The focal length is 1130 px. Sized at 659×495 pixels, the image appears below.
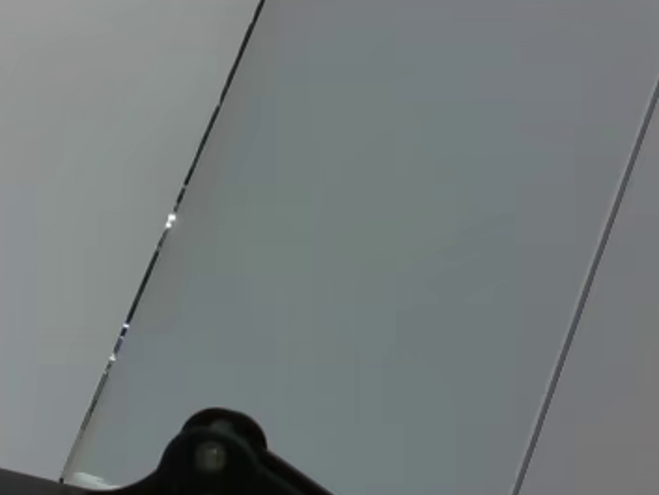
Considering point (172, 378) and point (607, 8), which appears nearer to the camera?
point (607, 8)

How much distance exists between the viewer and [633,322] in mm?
580

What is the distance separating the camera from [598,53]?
66.7 centimetres

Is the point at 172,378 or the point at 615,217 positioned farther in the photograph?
the point at 172,378

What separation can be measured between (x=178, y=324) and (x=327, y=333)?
0.524 ft

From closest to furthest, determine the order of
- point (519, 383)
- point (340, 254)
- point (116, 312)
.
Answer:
point (519, 383) → point (340, 254) → point (116, 312)

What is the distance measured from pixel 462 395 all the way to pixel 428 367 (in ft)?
0.107

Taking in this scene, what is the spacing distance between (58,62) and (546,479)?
461 millimetres

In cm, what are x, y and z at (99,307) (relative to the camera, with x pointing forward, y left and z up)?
(86.5, 17.7, -4.6)

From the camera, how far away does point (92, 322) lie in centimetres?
86.2

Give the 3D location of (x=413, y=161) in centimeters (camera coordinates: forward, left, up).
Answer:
(73.6, -5.4, 5.6)

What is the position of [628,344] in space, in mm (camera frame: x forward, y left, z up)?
(577, -151, -49)

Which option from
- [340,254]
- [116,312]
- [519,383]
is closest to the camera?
[519,383]

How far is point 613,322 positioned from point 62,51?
0.446 meters

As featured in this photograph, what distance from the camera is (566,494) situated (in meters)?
0.567

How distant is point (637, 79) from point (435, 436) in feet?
0.748

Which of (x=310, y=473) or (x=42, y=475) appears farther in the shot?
(x=42, y=475)

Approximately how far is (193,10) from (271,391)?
32.0 cm

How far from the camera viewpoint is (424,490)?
62.6cm

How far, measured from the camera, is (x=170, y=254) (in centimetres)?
88.3

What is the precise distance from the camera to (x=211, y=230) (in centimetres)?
85.6

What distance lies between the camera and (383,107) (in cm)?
77.7

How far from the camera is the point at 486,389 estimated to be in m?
0.624
